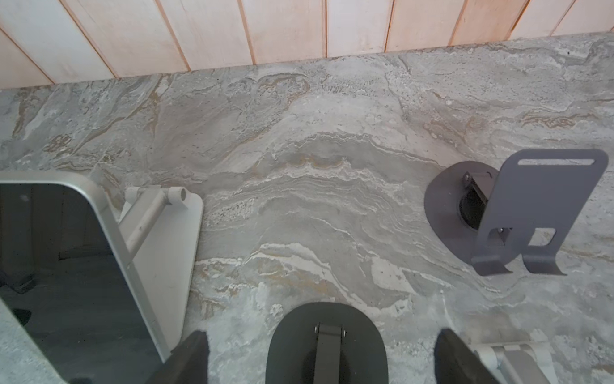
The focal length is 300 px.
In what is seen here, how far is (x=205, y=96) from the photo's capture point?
0.306 m

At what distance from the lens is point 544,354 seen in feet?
0.656

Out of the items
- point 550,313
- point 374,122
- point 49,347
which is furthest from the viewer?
point 374,122

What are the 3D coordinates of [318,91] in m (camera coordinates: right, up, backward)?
(0.012, 0.096, -0.301)

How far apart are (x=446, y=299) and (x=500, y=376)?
2.03 inches

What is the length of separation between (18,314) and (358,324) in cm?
19.8

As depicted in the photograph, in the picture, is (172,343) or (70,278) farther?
(172,343)

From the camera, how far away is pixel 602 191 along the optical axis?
0.246 meters

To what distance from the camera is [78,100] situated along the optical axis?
0.313m

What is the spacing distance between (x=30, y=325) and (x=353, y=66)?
0.309 meters

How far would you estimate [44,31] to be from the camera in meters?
0.273

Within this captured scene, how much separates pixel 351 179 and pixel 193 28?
7.82 inches

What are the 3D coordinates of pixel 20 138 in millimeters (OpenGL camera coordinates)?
(-275, 50, -299)

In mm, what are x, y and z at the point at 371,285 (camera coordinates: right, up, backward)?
(49, -66, -230)

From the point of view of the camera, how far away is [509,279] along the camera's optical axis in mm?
226

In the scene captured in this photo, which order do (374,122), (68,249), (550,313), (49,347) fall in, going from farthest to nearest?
(374,122) > (550,313) > (49,347) > (68,249)

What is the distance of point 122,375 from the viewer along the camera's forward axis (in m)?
0.196

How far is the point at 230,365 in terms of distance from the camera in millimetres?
216

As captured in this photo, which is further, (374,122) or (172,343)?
(374,122)

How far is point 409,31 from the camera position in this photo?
297 mm

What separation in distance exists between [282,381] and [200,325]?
2.75 inches

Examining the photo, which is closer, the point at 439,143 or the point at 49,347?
the point at 49,347

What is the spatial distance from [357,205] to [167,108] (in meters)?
0.208
